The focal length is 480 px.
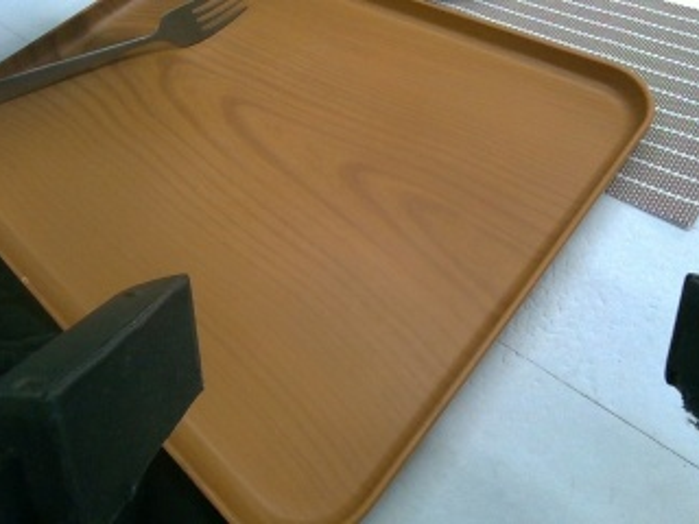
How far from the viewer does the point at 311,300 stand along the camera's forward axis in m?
0.209

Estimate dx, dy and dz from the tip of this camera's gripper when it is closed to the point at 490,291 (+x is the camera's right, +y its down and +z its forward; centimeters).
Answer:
(4.1, 0.6, 8.2)

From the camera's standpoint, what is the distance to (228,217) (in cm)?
24.4

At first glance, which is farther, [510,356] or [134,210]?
[134,210]

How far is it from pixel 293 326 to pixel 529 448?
10.4cm

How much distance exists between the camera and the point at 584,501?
0.152m

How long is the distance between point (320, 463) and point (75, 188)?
0.211 metres

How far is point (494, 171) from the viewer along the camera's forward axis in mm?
224

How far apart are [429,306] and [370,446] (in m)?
0.060

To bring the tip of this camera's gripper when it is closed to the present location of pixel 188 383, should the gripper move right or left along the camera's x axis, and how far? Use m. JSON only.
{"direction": "left", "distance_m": 0.047}

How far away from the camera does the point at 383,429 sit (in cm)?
17.4

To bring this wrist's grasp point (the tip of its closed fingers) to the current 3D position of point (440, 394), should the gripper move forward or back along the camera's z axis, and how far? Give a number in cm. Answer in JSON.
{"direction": "forward", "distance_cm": 6.5}

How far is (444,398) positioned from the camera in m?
0.168

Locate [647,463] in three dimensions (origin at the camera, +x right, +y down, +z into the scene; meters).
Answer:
(0.102, 0.069, 0.153)

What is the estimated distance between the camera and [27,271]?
0.817ft

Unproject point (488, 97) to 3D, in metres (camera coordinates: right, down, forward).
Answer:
(0.075, -0.089, 0.250)

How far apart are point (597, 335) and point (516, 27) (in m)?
0.200

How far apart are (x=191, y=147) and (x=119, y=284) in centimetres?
8.9

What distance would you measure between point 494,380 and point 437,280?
0.048m

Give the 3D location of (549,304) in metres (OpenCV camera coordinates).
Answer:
(0.082, 0.018, 0.189)

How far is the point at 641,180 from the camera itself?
0.685 ft

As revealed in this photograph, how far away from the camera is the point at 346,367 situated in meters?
0.189

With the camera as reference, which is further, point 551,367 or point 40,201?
point 40,201

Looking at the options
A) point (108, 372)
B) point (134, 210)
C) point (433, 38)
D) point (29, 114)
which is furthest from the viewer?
point (29, 114)

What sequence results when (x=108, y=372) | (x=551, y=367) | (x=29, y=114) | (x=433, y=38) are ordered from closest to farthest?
1. (x=108, y=372)
2. (x=551, y=367)
3. (x=433, y=38)
4. (x=29, y=114)

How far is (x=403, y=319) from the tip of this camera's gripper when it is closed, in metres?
0.086
